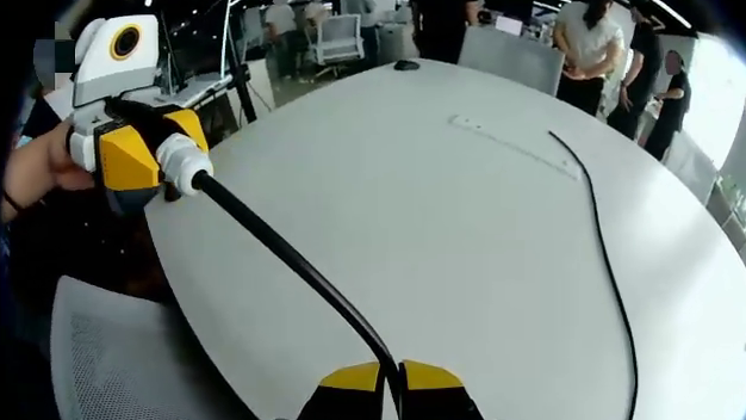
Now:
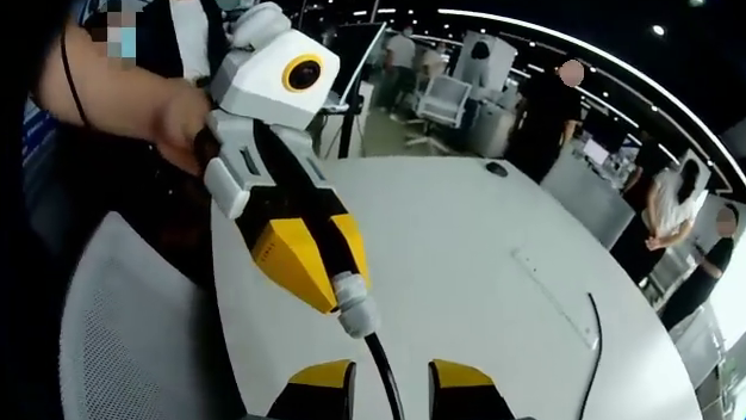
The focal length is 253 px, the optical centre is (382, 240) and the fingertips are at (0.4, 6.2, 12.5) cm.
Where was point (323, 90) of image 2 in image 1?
[151, 46]
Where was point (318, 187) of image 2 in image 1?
[156, 106]
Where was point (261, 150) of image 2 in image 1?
[109, 113]
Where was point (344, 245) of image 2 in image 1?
[174, 125]
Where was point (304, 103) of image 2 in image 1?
[138, 63]
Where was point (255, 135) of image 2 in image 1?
[106, 108]
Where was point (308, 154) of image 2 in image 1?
[154, 97]
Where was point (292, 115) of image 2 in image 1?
[132, 78]
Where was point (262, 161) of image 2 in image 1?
[108, 117]
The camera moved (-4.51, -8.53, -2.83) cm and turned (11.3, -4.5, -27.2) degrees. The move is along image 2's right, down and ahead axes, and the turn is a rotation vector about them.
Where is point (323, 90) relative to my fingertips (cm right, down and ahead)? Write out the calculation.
Match in image 1: (151, 46)
Lens distortion: too large to triangulate
Depth ≈ 14.2 cm
Right of the camera ≈ -3.9 cm
Down from the camera ≈ -9.9 cm
From the fingertips = (right, down, depth) − fingertips = (-3.9, -9.9, 14.2) − (0.4, 6.2, 12.5) = (-4.3, -16.1, 1.7) cm
Between the fingers? no
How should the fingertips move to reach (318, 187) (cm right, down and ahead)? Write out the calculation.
Match in image 1: (156, 106)
Lens distortion: too large to triangulate
Depth ≈ 14.5 cm
Right of the camera ≈ -3.8 cm
Down from the camera ≈ -3.2 cm
From the fingertips = (right, down, depth) − fingertips = (-3.8, -3.2, 14.5) − (0.4, 6.2, 12.5) = (-4.2, -9.4, 2.0) cm
Between the fingers? no
